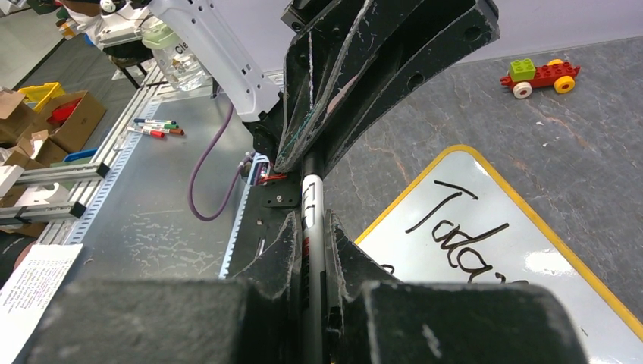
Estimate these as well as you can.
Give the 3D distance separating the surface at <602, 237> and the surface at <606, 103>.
0.251 m.
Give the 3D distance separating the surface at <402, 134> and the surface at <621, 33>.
0.454 m.
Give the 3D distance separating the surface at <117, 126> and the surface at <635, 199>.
1.072 m.
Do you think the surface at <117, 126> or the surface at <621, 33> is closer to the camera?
The surface at <621, 33>.
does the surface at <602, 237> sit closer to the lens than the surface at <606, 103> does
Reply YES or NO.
YES.
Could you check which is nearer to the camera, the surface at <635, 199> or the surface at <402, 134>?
The surface at <635, 199>.
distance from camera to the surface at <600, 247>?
0.405 m.
